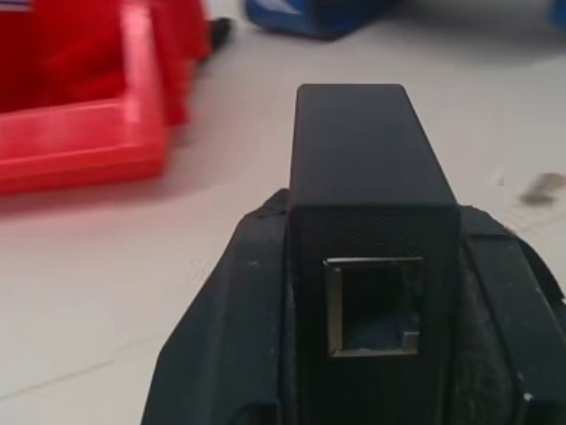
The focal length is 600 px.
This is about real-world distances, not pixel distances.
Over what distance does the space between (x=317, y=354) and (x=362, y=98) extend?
0.047m

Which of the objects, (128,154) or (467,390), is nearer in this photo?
(467,390)

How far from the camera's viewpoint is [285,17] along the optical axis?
0.443 metres

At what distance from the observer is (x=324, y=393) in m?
0.078

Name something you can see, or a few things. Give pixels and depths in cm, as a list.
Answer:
- small black box (370, 238): 7.0 cm

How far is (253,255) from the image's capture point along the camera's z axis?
73mm

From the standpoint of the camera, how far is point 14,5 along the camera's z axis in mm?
388

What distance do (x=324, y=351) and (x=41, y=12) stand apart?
1.332ft

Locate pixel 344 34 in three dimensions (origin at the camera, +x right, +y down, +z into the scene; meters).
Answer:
(0.046, -0.134, 0.441)

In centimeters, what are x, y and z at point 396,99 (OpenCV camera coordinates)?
(2.0, -2.0, 10.2)

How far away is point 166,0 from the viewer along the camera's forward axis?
1.075 ft

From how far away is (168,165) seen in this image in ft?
1.042

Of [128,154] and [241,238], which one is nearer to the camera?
[241,238]

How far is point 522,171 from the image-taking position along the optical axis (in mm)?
273

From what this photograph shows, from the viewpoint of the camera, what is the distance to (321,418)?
3.10 inches

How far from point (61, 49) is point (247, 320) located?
1.337ft

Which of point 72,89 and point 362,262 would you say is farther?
point 72,89

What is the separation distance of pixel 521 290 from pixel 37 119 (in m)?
0.264
